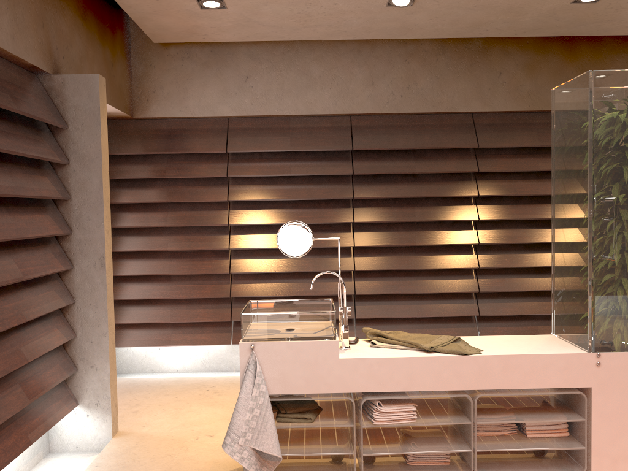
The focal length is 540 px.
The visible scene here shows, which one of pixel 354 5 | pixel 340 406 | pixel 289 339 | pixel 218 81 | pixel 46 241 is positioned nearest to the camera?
pixel 289 339

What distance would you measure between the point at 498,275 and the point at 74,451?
324 cm

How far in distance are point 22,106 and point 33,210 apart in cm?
51

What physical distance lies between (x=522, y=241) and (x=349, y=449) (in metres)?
2.57

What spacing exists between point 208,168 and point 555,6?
2.66 m

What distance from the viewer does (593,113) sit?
7.52 ft

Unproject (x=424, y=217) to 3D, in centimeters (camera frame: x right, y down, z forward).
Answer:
(87, -14, 427)

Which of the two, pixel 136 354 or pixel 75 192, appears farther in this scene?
pixel 136 354

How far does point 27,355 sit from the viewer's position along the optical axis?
2489mm

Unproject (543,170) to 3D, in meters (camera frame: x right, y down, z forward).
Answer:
(1.80, -0.51, 4.27)

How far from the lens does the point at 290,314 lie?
2.32 metres

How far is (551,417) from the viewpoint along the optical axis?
2.38m

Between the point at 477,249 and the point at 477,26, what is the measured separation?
5.52ft

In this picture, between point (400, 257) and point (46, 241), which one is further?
point (400, 257)

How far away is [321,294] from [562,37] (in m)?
2.77

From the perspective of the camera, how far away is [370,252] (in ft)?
14.3

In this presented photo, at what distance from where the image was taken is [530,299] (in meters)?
4.36

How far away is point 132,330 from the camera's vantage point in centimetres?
434

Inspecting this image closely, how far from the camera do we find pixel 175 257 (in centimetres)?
432

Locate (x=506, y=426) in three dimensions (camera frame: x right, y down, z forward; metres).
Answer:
(0.89, 0.88, 2.50)

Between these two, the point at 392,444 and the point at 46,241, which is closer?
the point at 392,444

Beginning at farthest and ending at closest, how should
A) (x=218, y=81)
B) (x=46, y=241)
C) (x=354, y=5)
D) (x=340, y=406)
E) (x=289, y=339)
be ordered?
(x=218, y=81) > (x=354, y=5) > (x=46, y=241) > (x=340, y=406) > (x=289, y=339)

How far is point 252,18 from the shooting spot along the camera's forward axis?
3548 mm
